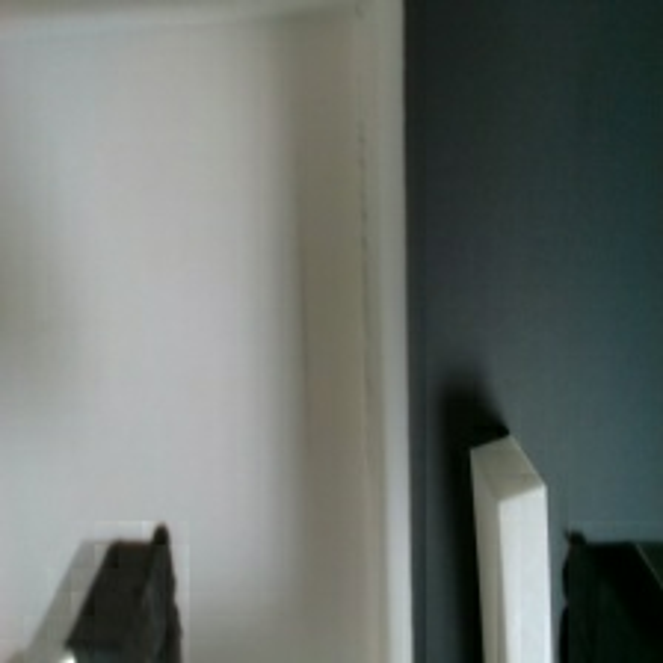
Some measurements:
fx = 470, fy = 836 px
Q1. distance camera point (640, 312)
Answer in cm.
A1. ~22.3 cm

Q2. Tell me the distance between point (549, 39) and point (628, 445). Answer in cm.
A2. ~12.0 cm

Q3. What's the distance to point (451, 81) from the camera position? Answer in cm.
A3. ~19.8 cm

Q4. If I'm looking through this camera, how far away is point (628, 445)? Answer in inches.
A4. ~9.2 in

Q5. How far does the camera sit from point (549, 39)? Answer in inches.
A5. ~7.9 in

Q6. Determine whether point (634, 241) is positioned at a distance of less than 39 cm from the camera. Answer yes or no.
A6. yes

